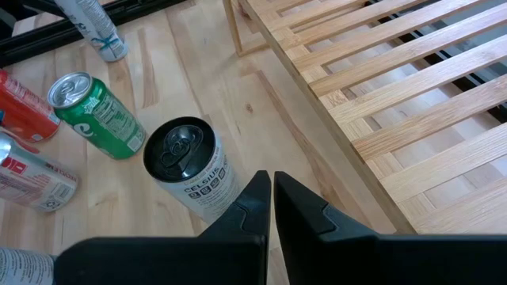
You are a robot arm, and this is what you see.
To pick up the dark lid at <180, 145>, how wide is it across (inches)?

2.1 inches

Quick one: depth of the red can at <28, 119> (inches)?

15.2 inches

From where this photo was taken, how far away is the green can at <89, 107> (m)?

0.292 metres

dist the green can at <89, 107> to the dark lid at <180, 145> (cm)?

17.3 centimetres

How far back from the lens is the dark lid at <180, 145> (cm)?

19.0 centimetres

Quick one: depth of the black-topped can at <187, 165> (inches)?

7.1 inches

